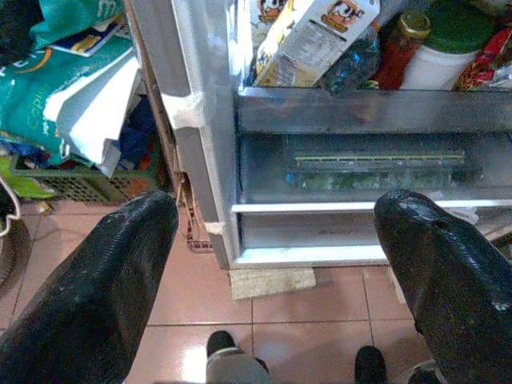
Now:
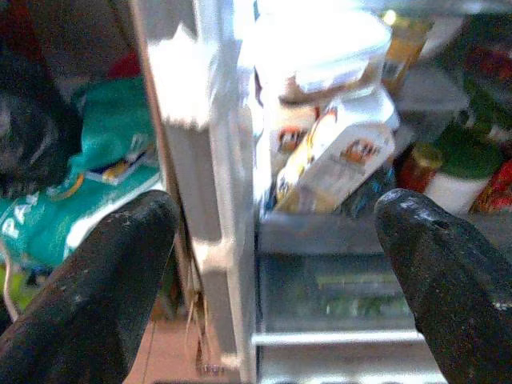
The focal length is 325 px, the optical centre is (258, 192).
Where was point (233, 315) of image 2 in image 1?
[211, 181]
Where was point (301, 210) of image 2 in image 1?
[280, 84]
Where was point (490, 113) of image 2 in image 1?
out of view
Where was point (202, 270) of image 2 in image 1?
[175, 127]
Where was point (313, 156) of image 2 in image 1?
[293, 21]
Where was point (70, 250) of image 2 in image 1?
[49, 122]
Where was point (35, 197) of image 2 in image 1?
[2, 70]
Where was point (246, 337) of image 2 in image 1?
[226, 204]
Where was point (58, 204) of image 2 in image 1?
[28, 77]
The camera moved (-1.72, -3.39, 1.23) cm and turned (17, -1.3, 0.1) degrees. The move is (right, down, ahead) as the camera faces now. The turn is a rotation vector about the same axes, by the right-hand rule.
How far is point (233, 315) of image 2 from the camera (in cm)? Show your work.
Match in image 1: (211, 181)
Lens distortion: small
Corrected for the turn = (211, 181) rotated by (-17, 1.3, -0.1) degrees = (217, 279)
Shift in y = 279 - 315 = -36 px
Pixels from centre = 279 - 192 = 87 px
Depth = (focal length · move down - pixels from centre · move ahead) / shift = (325 · (-3.39) - 87 · 1.23) / (-36) = (-1101.75 - 107.01) / (-36) = -1208.76 / (-36) = 33.6 cm
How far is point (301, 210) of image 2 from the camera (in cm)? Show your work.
Match in image 1: (280, 84)
Lens distortion: small
Corrected for the turn = (280, 84) rotated by (-17, 1.3, -0.1) degrees = (286, 184)
Shift in y = 184 - 210 = -26 px
Pixels from centre = 184 - 192 = -8 px
Depth = (focal length · move down - pixels from centre · move ahead) / shift = (325 · (-3.39) - (-8) · 1.23) / (-26) = (-1101.75 - (-9.84)) / (-26) = -1091.91 / (-26) = 42.0 cm
